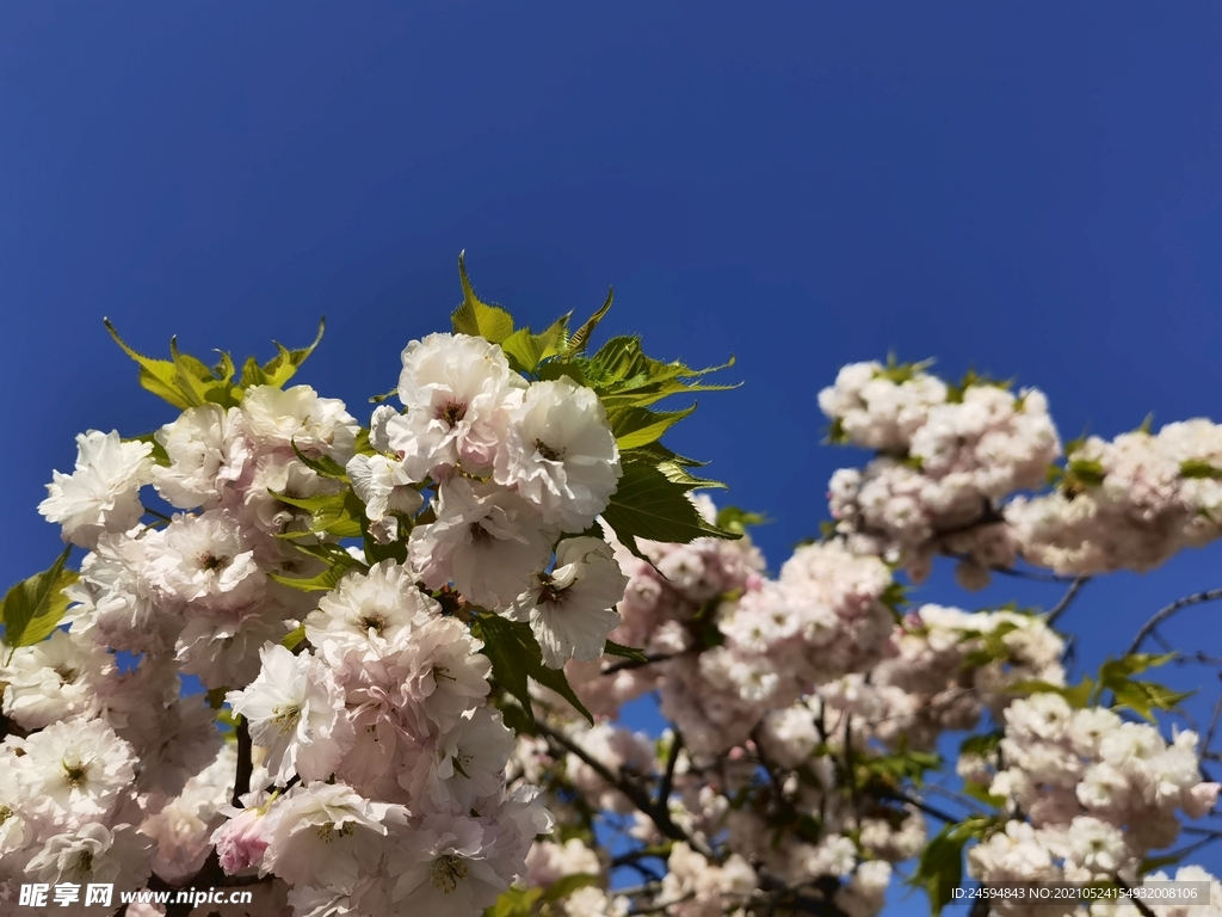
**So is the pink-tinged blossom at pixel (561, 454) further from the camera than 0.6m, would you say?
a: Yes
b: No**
b

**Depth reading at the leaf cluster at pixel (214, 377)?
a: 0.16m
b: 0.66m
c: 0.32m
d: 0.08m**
c

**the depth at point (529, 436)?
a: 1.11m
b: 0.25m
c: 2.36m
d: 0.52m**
b

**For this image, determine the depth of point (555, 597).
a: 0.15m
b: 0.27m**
b

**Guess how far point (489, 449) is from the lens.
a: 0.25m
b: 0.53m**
a

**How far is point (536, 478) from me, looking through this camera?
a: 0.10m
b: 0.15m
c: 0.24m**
c

